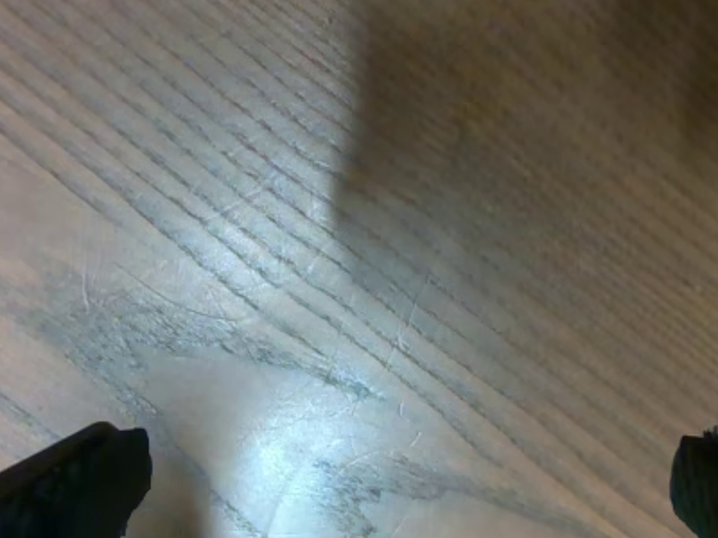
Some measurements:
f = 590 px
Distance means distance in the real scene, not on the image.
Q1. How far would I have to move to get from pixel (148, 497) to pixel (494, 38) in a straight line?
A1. Around 7.0 in

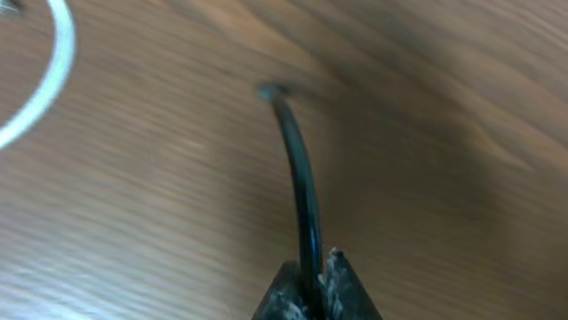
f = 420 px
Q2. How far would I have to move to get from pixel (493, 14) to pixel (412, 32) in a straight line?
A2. Around 2.1 in

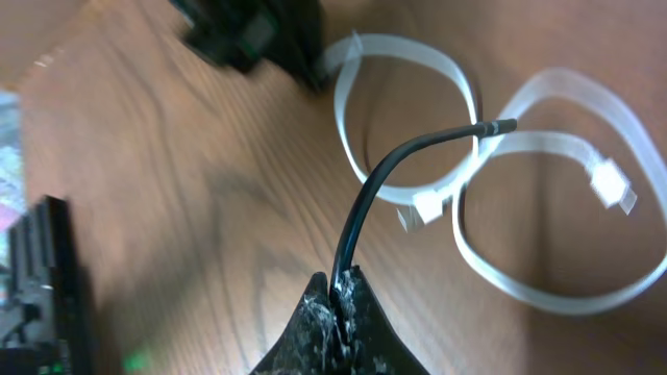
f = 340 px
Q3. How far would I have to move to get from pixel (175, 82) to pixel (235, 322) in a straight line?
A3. Around 11.2 in

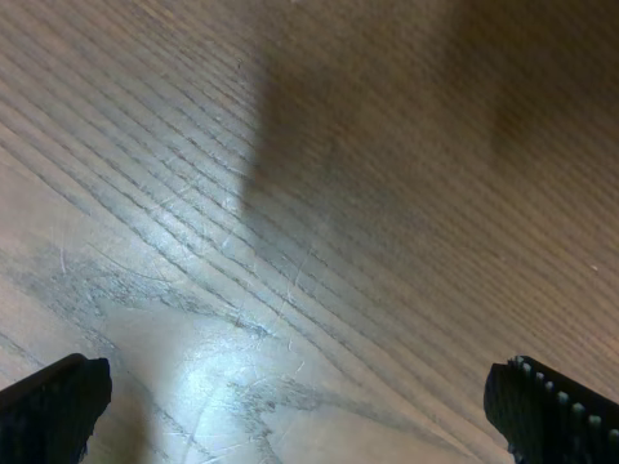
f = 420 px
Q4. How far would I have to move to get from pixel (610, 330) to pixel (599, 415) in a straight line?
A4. Around 5.1 in

